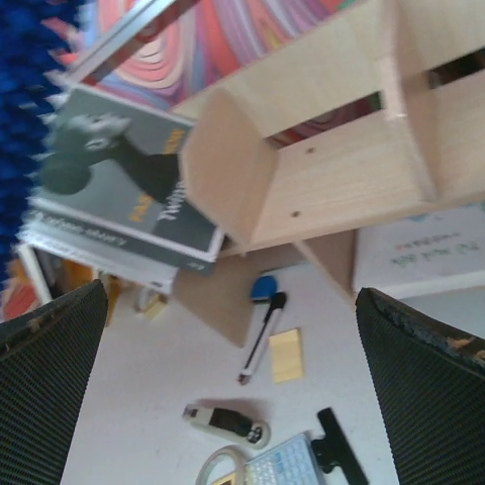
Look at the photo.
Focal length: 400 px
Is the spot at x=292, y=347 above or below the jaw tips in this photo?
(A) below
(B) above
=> A
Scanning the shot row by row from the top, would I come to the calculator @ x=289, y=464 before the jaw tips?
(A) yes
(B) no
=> B
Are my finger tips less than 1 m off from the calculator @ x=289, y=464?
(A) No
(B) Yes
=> B
